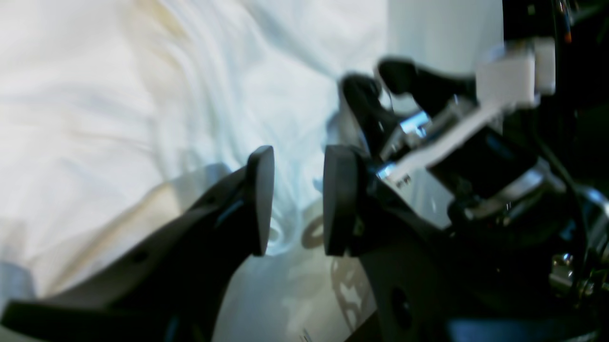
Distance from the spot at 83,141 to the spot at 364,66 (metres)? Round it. Roughly 0.25 metres.
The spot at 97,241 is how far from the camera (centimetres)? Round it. Roughly 15 centimetres.
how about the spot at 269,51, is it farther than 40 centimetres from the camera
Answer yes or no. No.
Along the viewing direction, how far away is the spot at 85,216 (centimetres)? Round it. Roughly 15 centimetres.
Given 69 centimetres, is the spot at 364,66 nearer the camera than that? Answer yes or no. Yes.
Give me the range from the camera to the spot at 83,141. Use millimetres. Roughly 145 millimetres.
